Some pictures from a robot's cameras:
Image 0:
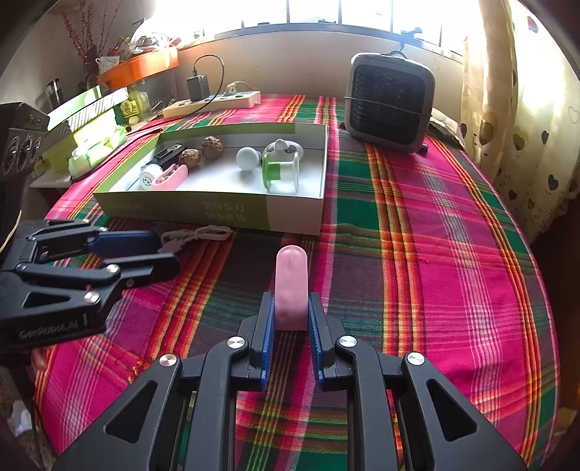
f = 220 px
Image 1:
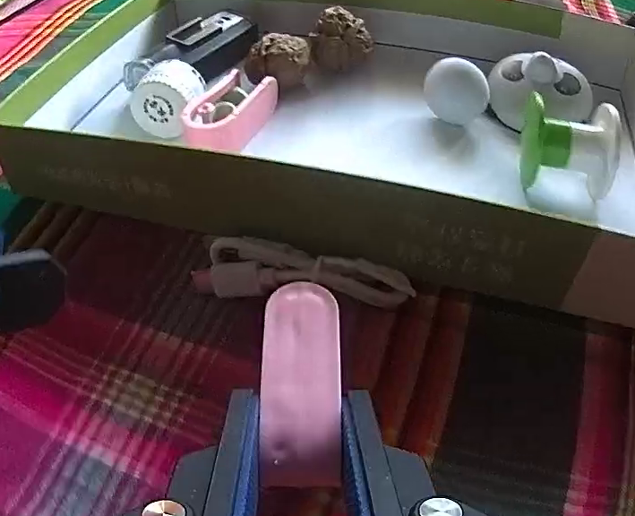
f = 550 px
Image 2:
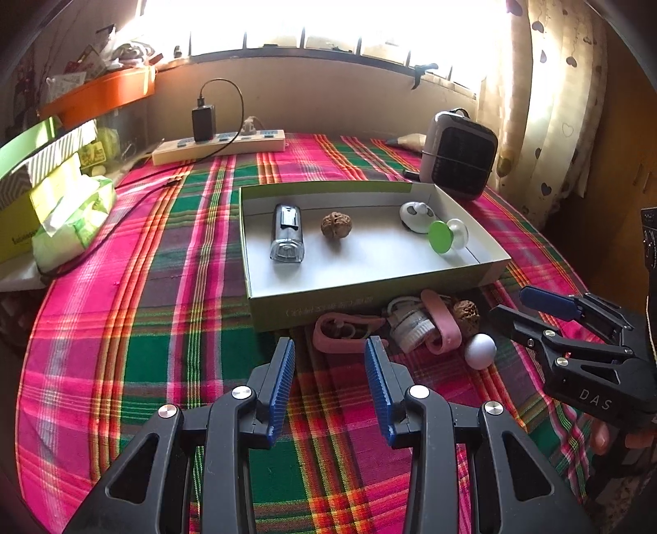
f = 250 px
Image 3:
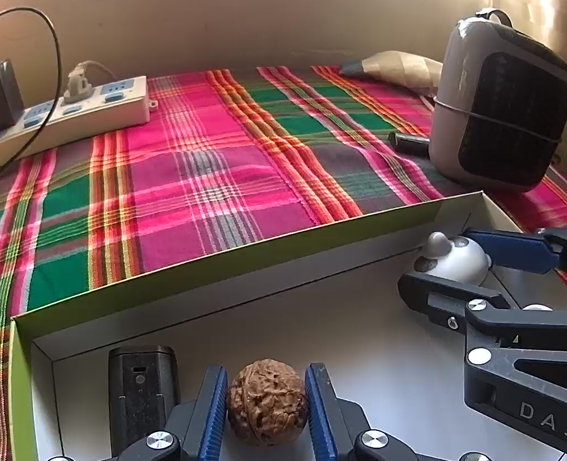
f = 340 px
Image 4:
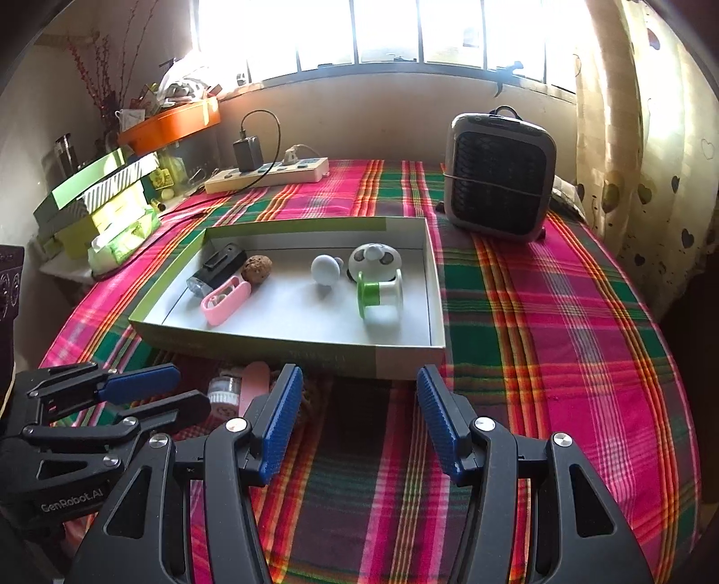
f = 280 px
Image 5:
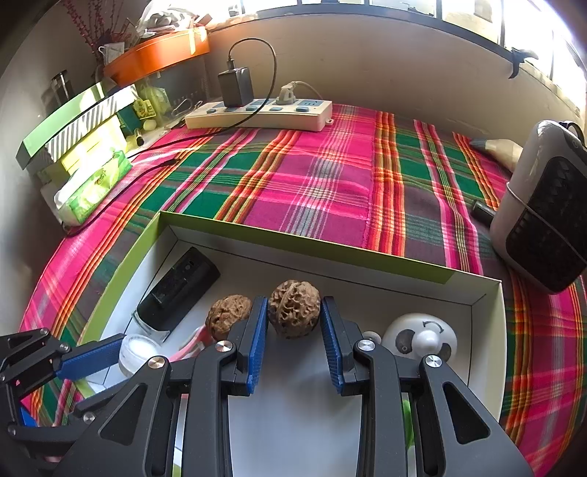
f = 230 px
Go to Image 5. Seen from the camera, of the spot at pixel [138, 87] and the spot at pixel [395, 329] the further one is the spot at pixel [138, 87].
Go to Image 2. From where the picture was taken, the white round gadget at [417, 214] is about 261 millimetres away.
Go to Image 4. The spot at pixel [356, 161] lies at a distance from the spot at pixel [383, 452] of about 522 millimetres.
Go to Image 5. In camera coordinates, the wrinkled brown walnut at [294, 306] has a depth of 106 millimetres.
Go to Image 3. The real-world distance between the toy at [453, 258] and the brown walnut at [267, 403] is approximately 110 millimetres.
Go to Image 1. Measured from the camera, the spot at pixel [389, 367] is 144 millimetres away.
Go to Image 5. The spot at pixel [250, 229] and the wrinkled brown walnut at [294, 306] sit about 53 millimetres from each other.
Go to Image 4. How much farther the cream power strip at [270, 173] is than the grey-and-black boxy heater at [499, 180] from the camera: 210 millimetres.
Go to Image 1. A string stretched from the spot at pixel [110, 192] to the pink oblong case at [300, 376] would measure 98 millimetres.
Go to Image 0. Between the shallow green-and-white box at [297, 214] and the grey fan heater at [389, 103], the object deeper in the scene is the grey fan heater.
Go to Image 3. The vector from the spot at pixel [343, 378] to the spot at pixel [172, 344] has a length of 71 millimetres.
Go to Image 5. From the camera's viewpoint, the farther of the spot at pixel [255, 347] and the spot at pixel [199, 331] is the spot at pixel [199, 331].
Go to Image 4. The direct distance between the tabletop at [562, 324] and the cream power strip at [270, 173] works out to 480 millimetres.
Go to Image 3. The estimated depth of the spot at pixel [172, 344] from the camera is 130 millimetres.
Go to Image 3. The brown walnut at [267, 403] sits 95 millimetres from the camera.
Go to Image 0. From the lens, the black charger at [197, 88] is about 405 millimetres away.
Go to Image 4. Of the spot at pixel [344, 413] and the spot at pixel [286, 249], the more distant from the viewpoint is the spot at pixel [286, 249].
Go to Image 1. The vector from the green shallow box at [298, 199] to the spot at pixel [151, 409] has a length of 69 millimetres.
